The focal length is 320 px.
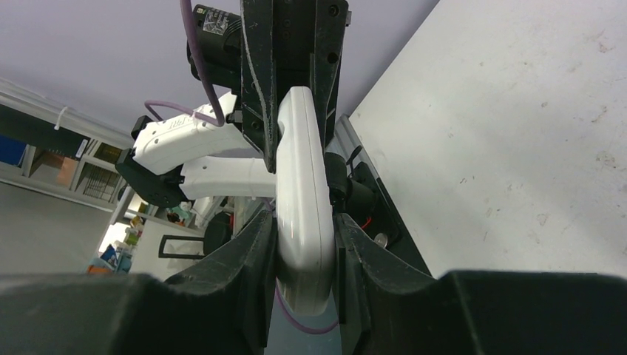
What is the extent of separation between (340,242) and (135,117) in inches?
28.72

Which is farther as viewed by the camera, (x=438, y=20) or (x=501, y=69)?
(x=438, y=20)

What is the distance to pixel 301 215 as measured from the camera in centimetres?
12.4

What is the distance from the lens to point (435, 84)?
0.559 meters

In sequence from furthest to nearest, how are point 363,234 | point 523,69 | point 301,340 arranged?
point 301,340 > point 523,69 > point 363,234

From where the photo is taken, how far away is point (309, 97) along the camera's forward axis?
19.0 centimetres

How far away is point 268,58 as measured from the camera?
0.685 ft

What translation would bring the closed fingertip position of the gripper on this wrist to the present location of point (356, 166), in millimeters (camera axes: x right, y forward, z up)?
(96, 506, 41)

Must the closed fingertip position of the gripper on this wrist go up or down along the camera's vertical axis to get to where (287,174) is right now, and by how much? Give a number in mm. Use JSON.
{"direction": "up", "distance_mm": 19}

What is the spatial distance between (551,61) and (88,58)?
77.3 cm

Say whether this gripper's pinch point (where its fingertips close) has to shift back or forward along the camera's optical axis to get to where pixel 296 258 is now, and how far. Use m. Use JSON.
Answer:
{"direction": "back", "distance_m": 0.034}

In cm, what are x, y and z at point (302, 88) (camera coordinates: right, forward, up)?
(-0.6, 19.8, 5.4)

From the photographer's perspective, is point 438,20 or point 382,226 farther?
point 438,20

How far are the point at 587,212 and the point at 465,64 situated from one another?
301 millimetres

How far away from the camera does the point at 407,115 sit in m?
0.591

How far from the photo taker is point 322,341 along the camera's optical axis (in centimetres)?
54.7

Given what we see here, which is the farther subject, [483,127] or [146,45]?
[146,45]

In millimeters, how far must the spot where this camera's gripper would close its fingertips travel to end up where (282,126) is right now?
57

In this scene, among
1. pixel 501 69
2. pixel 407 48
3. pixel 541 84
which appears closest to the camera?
pixel 541 84

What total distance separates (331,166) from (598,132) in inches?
12.54

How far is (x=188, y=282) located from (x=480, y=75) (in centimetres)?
53.4

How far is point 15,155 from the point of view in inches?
87.75

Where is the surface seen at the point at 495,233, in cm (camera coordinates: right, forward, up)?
(21.7, 37.5, -6.6)

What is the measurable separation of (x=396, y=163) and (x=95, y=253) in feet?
8.901

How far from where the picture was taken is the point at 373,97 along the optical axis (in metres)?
0.715

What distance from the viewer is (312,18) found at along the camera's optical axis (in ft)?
0.748

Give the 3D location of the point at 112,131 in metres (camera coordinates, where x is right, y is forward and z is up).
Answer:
(-0.438, 0.703, 0.101)
